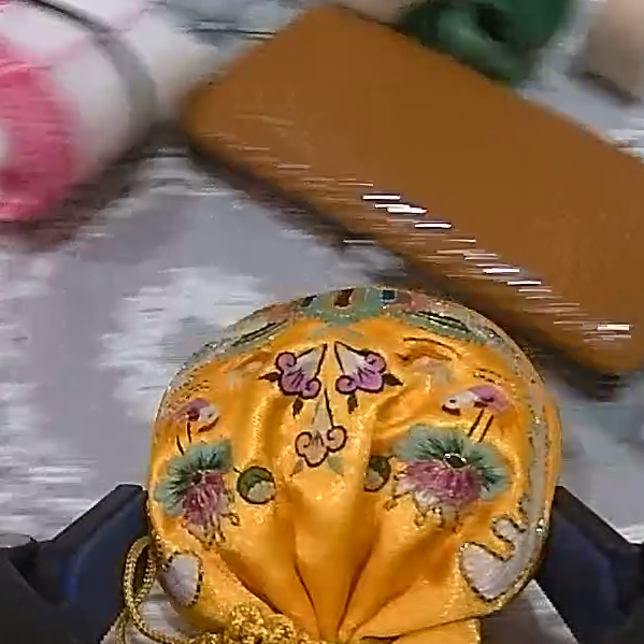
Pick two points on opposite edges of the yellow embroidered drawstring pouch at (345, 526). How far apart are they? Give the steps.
Physical span ~ 6.2 cm
Edges: (147, 478), (533, 573)
Span in pixels = sqrt((533 - 147)**2 + (573 - 478)**2) = 398 px
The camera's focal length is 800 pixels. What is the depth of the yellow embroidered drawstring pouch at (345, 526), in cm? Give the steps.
Depth = focal length * physical span / span in pixels = 800 * 6.2 / 398 = 12.5 cm
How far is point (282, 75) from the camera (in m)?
0.233
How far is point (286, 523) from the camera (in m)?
0.114
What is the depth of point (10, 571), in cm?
8.9
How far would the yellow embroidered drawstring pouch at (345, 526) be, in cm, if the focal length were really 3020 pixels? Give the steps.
Depth = focal length * physical span / span in pixels = 3020 * 6.2 / 398 = 47.0 cm
